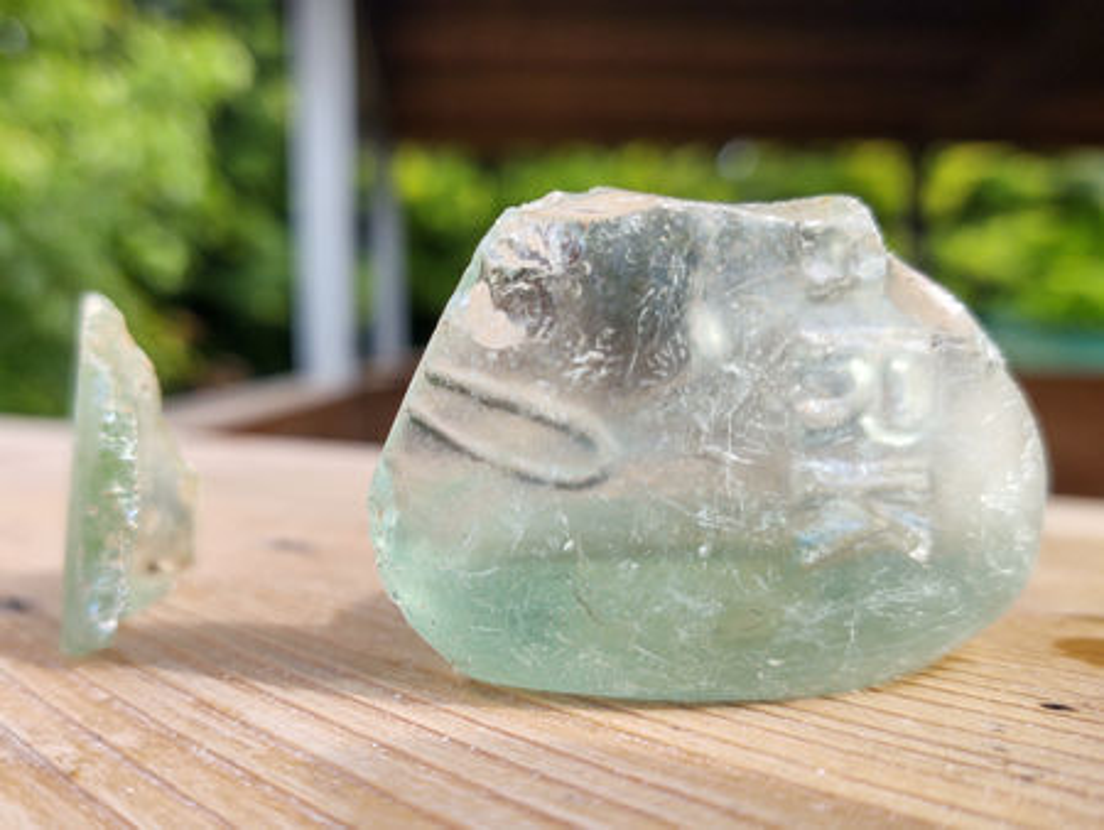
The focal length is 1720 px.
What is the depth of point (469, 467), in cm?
16.2
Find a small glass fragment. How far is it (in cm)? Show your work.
Location: (705, 455)
Edge pixels: (386, 455), (1043, 460)
Size in the image = sqrt((1043 - 386)^2 + (460 - 455)^2) = 657 px
Physical size ≈ 6.2 cm
Distance from the camera = focal length * physical size / size in the image = 1720 * 6.2 / 657 = 16.2 cm
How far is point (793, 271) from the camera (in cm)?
16.4
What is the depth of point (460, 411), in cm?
16.2
